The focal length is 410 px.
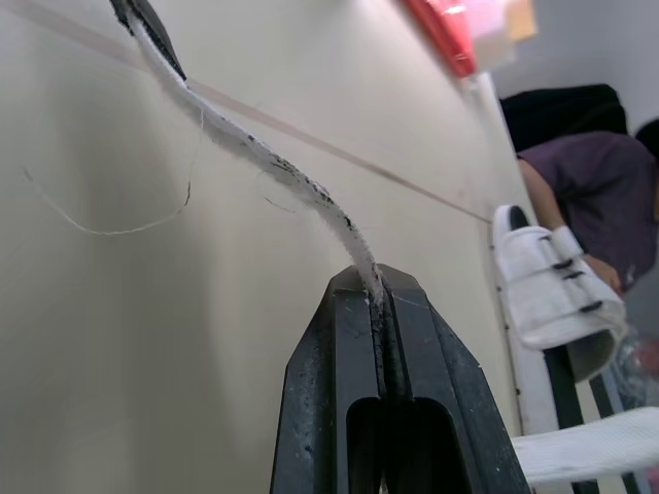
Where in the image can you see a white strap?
[258, 153]

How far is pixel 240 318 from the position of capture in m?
0.11

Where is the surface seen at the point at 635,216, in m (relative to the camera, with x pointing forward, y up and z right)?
(0.917, 0.067, 0.691)

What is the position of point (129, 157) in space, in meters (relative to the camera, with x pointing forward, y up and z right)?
(0.101, 0.022, -0.051)

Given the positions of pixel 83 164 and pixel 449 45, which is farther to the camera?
pixel 449 45

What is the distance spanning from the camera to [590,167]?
886mm

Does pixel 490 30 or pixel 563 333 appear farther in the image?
pixel 490 30

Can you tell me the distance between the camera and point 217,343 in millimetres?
102

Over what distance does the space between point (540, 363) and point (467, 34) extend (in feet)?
1.17

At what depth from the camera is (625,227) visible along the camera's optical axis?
3.016 ft

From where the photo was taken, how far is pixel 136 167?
10.1cm

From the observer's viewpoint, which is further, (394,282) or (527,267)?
(527,267)

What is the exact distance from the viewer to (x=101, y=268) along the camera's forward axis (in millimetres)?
87

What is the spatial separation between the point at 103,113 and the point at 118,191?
21 mm

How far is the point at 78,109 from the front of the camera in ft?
0.31

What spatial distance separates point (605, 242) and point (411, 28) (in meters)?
0.80

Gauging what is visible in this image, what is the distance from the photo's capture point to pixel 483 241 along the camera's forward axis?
0.35 m
